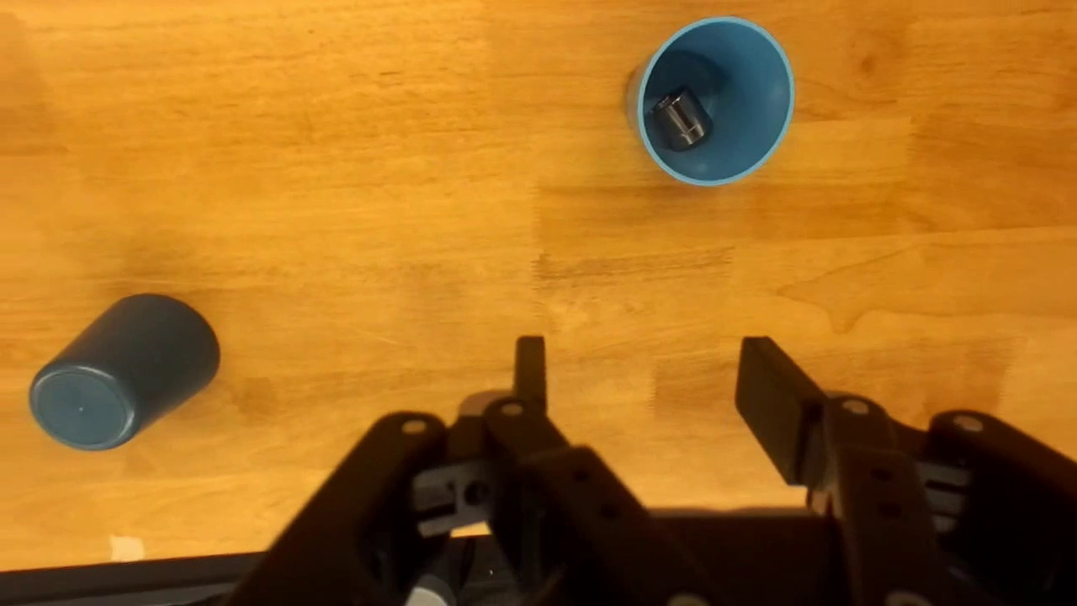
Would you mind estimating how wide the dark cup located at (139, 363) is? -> Close to 6.5 centimetres.
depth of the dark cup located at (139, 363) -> Somewhere near 33.9 centimetres.
